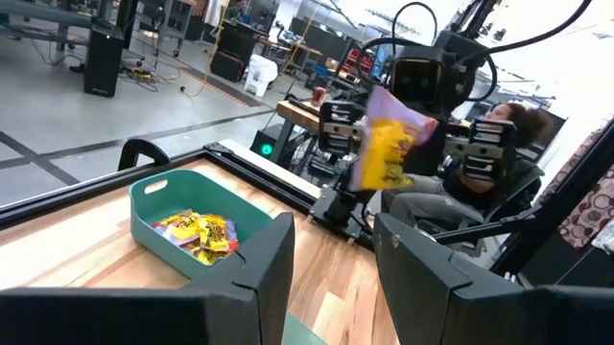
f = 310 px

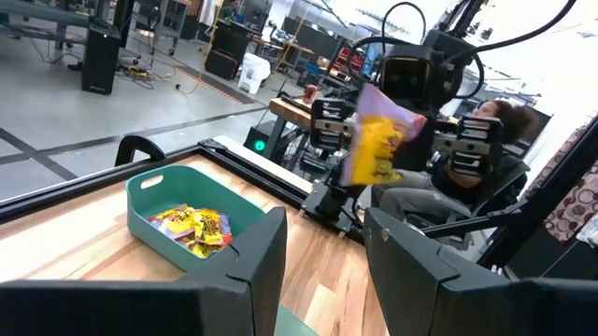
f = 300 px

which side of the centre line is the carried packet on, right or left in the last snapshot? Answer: Right.
